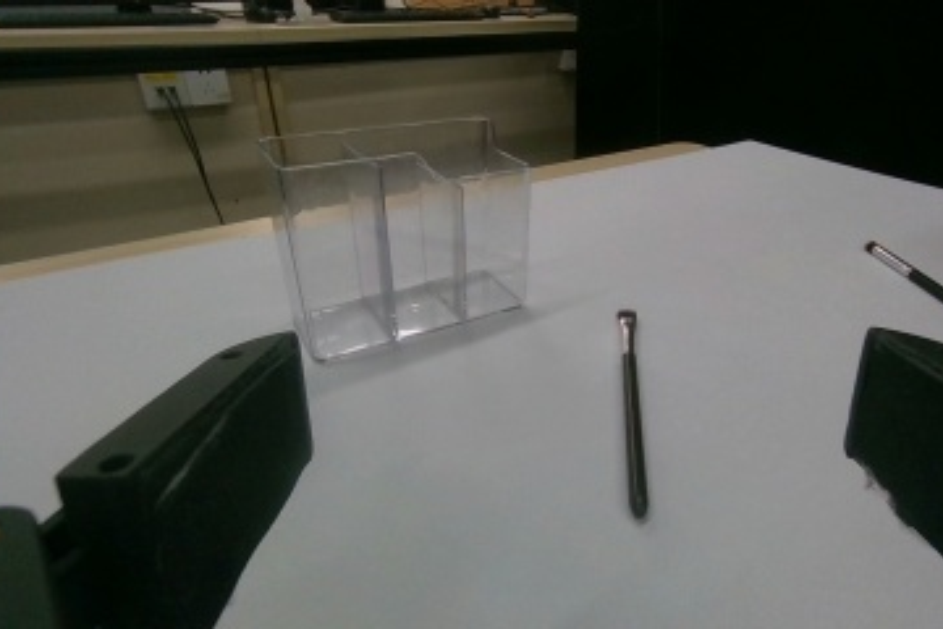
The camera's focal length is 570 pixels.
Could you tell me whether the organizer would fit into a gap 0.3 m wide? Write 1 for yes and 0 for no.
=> 1
